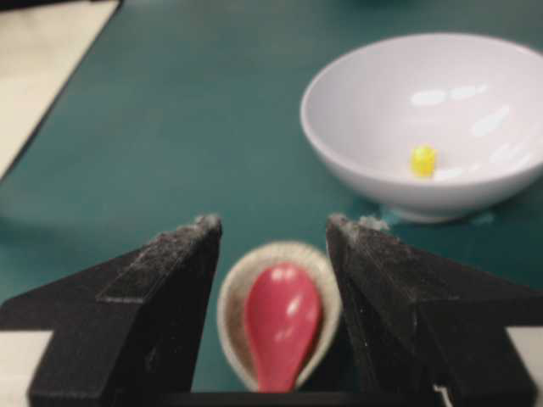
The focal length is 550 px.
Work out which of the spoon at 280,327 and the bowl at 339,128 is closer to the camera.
spoon
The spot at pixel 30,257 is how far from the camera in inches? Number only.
14.9
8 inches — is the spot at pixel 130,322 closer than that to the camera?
yep
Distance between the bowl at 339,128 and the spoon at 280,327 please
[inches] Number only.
6.0
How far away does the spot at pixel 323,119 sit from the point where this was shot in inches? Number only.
14.2
